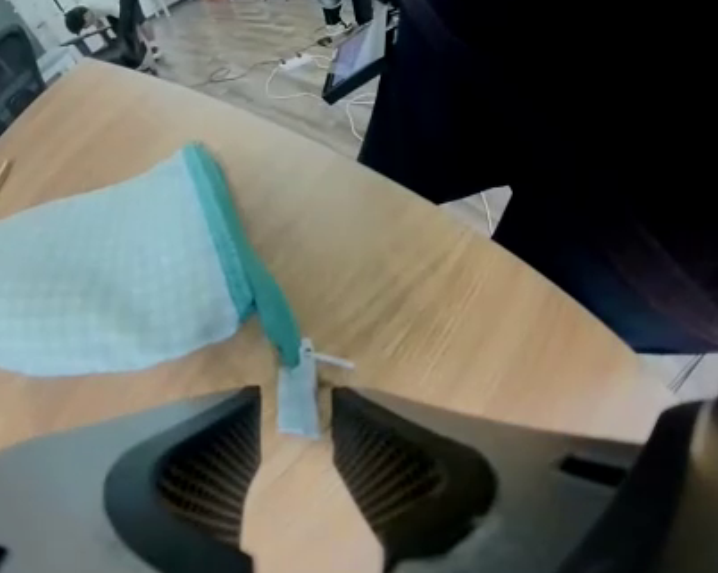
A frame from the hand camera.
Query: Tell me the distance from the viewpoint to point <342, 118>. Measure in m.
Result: 1.3
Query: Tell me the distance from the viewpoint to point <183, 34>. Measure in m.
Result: 1.9
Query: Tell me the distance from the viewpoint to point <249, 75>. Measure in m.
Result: 1.4
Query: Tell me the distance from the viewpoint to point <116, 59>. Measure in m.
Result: 1.0
